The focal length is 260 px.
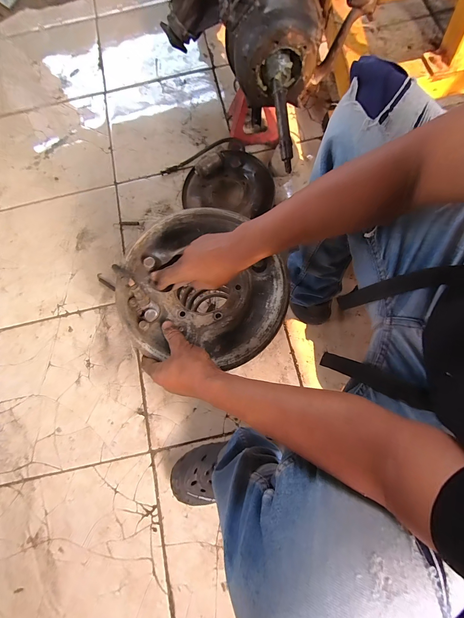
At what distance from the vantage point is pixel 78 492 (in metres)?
0.637

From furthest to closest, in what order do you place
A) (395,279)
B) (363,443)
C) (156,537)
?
(156,537) → (395,279) → (363,443)

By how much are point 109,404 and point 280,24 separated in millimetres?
876

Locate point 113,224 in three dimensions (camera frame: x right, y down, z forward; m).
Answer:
(-0.363, -0.260, 0.803)

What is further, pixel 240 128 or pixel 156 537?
pixel 240 128

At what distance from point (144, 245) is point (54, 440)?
589mm

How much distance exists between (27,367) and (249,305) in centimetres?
66.8

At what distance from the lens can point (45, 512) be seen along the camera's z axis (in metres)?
0.626

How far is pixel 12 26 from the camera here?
101.6 cm

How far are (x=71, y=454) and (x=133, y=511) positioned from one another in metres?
0.209

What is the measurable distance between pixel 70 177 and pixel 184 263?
30.26 inches

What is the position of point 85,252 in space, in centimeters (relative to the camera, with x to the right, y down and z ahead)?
(-44.1, -16.9, 78.7)

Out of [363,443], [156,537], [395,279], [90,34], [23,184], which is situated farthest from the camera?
[90,34]

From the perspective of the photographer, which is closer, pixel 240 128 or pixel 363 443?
pixel 363 443

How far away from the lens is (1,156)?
2.860 ft

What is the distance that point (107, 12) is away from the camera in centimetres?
101.9

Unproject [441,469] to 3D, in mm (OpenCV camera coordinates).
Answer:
(167, 128, 208)

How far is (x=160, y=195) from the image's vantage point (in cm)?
83.6

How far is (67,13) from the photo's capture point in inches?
40.59

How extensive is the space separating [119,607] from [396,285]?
868mm

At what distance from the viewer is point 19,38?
100.8cm

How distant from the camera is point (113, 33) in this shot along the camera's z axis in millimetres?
1005

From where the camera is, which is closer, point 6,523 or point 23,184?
point 6,523
